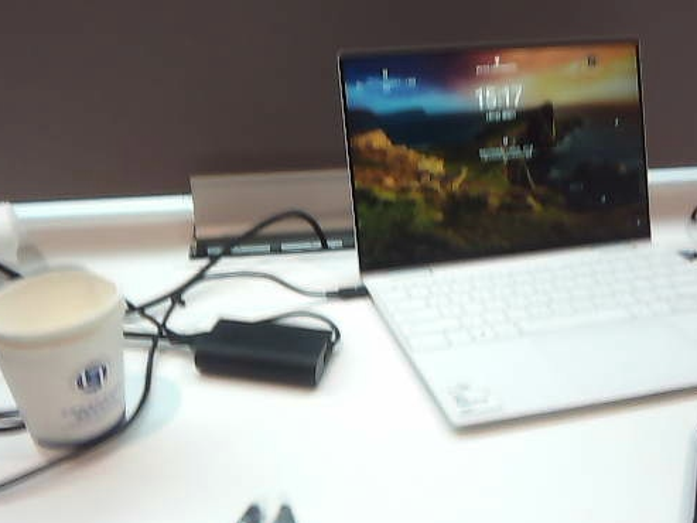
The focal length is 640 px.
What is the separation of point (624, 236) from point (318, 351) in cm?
35.7

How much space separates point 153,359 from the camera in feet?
1.529

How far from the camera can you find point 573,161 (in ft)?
2.021

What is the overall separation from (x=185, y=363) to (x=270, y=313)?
3.59 inches

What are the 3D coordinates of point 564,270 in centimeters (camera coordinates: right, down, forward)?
(19.3, 0.8, 57.9)

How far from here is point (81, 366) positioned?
1.130 ft

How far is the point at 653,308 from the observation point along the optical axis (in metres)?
0.517

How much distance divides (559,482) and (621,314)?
0.197 m

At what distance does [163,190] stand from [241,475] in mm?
435

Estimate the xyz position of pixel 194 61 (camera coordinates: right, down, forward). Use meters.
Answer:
(-0.159, -0.206, 0.664)

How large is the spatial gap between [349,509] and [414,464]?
0.168 ft

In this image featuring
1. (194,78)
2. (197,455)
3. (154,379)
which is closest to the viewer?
(197,455)

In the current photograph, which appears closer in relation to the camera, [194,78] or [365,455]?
[365,455]

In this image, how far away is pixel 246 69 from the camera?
67.5 centimetres

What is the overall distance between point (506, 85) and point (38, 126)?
474 millimetres

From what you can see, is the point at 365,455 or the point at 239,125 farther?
the point at 239,125

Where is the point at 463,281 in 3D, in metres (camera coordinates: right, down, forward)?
(0.099, 0.018, 0.560)

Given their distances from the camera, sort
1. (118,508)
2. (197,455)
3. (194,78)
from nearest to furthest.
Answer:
1. (118,508)
2. (197,455)
3. (194,78)

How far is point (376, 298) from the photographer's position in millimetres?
535

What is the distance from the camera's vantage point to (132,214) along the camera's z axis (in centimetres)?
73.0

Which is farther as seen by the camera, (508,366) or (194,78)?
(194,78)

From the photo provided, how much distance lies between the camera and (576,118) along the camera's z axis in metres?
0.614

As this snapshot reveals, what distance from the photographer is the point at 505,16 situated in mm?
691
